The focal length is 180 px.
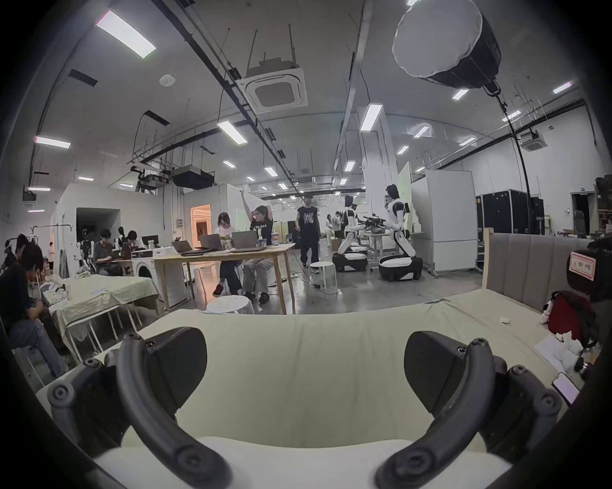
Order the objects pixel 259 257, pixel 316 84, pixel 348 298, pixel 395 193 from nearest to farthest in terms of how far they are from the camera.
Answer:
pixel 259 257 → pixel 348 298 → pixel 395 193 → pixel 316 84

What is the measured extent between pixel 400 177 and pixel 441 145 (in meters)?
5.82

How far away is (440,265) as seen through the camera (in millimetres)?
2497

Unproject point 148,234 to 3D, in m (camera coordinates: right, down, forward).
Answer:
(-6.054, -0.407, 5.219)

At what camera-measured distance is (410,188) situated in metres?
3.00

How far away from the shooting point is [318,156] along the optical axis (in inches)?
335.65

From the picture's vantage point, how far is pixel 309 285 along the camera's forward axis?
2918 millimetres

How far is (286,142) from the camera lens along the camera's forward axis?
285.13 inches

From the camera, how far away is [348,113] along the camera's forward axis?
13.391 feet

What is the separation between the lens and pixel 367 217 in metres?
2.57

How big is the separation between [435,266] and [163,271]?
13.195ft

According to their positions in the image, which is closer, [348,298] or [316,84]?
[348,298]

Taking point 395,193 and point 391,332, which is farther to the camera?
point 395,193

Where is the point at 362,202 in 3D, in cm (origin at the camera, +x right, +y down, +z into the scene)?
(276.9, -212.3, 856.6)

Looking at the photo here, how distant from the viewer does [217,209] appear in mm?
6488

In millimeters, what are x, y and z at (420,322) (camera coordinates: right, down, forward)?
(496, 337, 641)

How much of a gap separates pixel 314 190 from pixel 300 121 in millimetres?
3755

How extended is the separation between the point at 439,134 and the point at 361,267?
7.15m

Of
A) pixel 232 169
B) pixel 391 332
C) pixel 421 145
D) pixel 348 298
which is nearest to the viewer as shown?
pixel 391 332

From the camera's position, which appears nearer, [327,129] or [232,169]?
[327,129]

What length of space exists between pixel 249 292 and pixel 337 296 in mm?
1209

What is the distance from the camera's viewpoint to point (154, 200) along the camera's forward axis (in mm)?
5539

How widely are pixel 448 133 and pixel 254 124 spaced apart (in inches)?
308.19
